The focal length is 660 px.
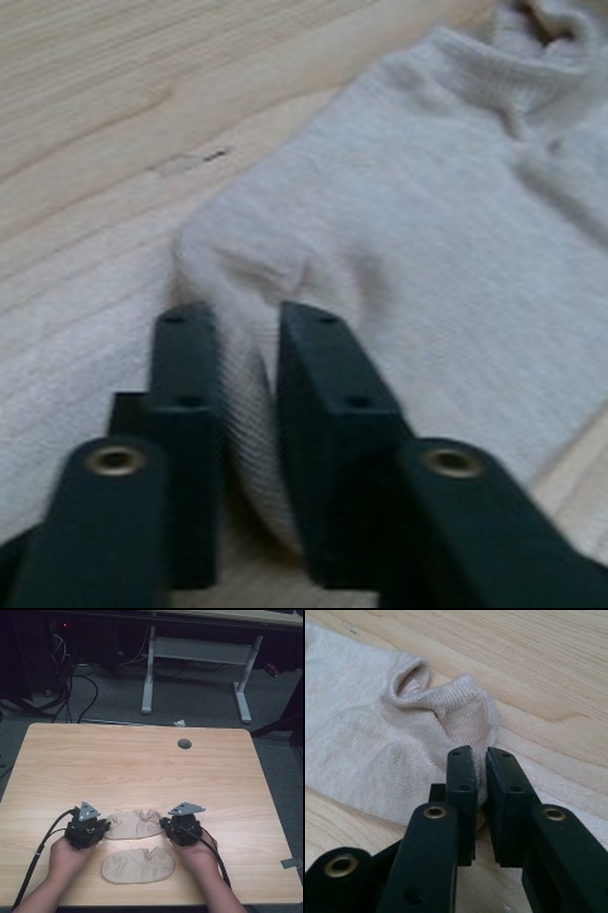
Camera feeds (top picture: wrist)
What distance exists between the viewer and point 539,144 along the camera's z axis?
15.8 cm

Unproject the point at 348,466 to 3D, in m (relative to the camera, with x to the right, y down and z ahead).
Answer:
(0.005, 0.018, 0.075)

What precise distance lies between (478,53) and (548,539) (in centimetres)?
13.6

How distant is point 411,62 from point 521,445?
10.1 cm

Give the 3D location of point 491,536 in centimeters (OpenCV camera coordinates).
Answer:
(1.6, 2.1, 6.2)

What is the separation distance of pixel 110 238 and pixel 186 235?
17mm

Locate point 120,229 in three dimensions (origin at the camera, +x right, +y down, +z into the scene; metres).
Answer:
(-0.036, -0.015, 0.127)

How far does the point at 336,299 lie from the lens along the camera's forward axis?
11.3cm

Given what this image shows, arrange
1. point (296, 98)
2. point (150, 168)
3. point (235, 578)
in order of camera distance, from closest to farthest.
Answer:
point (235, 578)
point (150, 168)
point (296, 98)

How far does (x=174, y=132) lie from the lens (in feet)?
0.470

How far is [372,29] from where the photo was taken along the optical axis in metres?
0.177

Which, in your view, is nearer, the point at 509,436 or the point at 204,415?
the point at 204,415

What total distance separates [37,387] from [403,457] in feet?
0.211

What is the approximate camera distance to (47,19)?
0.503 ft

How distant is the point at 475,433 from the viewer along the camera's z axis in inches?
4.08

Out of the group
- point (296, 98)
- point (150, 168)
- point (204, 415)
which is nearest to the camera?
point (204, 415)

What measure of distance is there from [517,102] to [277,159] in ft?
0.207

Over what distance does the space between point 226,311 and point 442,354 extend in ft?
0.115

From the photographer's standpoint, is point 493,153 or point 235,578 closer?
point 235,578

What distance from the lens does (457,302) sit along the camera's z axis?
119 millimetres

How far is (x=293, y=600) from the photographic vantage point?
0.099m

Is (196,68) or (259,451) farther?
(196,68)

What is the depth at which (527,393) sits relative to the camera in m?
0.110
